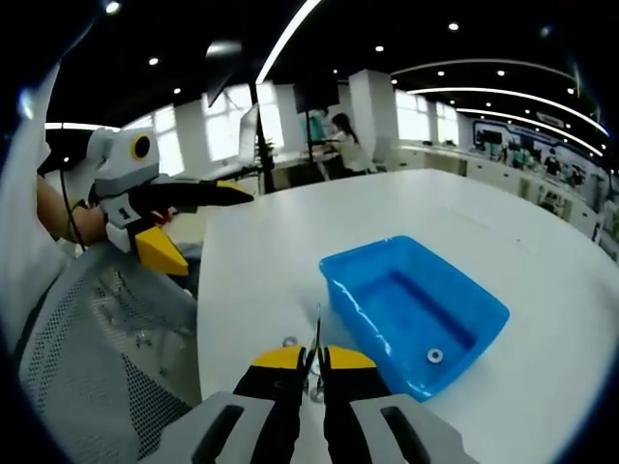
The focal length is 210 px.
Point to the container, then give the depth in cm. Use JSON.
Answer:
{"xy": [360, 291], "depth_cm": 23.3}

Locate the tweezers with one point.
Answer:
(318, 333)

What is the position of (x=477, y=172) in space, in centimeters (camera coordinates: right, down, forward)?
(204.6, -93.0, 178.2)

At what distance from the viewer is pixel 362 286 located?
23.9cm

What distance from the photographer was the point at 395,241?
238mm

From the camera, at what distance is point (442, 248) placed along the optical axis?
295mm

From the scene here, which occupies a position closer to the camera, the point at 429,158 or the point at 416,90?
the point at 429,158

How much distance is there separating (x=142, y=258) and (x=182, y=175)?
14.574ft

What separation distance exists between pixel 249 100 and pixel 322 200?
421.9 cm

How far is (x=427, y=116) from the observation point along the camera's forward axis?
14.212ft

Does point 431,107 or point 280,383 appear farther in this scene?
point 431,107

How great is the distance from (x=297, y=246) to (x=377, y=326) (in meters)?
0.21

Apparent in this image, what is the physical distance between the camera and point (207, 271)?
315 millimetres

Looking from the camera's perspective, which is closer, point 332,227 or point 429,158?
point 332,227

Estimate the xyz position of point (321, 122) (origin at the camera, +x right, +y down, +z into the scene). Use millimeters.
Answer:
(88, -1149, 1619)

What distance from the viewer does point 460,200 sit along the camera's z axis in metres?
0.49

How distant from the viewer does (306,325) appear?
0.675ft

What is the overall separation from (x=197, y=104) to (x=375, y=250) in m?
4.62

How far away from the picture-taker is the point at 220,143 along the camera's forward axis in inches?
136.80
